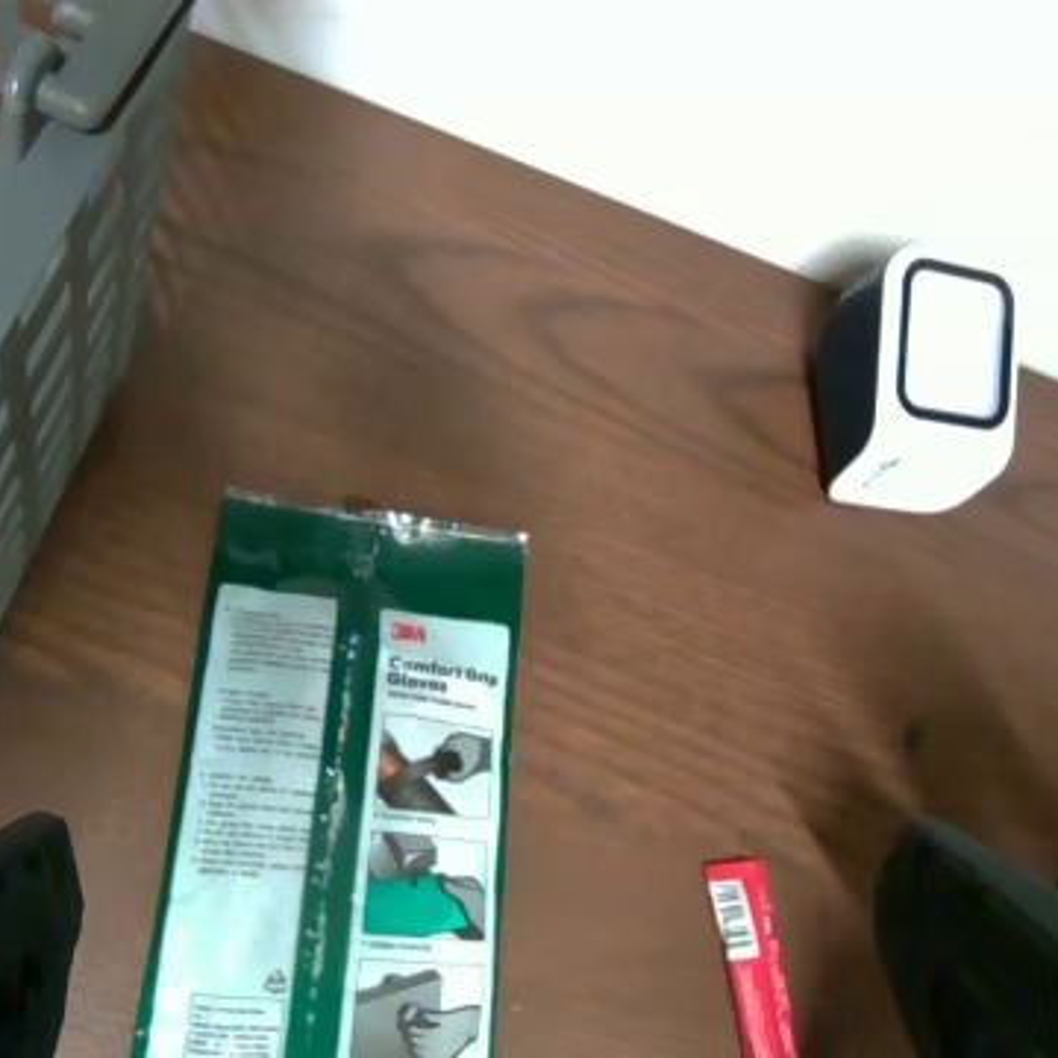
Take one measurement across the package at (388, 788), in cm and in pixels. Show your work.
Physical size ≈ 13.6 cm
Opposite edges: (184, 775), (503, 796)
Size in the image = sqrt((503 - 184)^2 + (796 - 775)^2) = 320 px
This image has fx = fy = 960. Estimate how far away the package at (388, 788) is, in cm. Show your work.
Depth = focal length * physical size / size in the image = 960 * 13.6 / 320 = 40.8 cm
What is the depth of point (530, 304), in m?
0.523
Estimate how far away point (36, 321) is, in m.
0.246
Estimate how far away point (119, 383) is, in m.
0.431
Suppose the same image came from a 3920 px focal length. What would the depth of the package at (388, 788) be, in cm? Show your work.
Depth = focal length * physical size / size in the image = 3920 * 13.6 / 320 = 166.6 cm
